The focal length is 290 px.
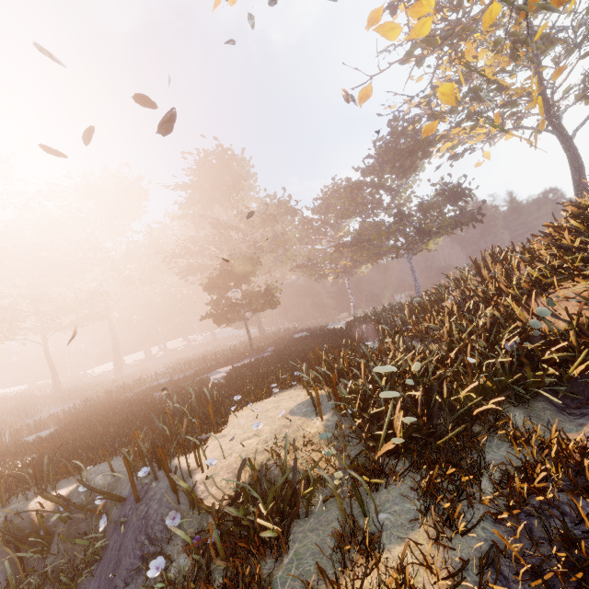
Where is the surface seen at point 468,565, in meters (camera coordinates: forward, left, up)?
(3.42, -2.02, -3.14)

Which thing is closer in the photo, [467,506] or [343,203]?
[467,506]

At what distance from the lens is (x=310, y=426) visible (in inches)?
281

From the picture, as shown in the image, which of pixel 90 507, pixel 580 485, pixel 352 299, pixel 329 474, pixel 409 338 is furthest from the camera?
pixel 352 299

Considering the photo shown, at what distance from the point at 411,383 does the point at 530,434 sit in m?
2.14

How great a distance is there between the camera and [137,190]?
53.5 m

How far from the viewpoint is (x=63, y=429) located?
613 inches

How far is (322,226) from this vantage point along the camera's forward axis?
43.5m

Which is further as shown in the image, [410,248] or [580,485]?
[410,248]

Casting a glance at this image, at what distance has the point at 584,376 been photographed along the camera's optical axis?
6.45 meters

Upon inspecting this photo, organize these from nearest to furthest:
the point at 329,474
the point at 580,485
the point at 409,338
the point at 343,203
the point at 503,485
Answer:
the point at 580,485
the point at 503,485
the point at 329,474
the point at 409,338
the point at 343,203

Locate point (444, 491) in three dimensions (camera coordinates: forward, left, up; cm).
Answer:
(459, -235, -308)

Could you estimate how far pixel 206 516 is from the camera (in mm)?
5316

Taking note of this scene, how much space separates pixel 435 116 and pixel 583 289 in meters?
20.9

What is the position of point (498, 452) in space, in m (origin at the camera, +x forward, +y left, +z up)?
(5.14, -3.56, -2.76)

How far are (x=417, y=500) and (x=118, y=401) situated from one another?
21.4m

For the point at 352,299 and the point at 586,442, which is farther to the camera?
the point at 352,299

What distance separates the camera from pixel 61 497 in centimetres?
647

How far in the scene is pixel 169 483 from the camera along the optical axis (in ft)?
18.8

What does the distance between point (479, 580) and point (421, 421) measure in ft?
8.24

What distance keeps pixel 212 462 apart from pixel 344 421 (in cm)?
301

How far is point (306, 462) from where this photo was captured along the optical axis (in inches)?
233

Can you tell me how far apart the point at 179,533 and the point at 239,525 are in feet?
2.97
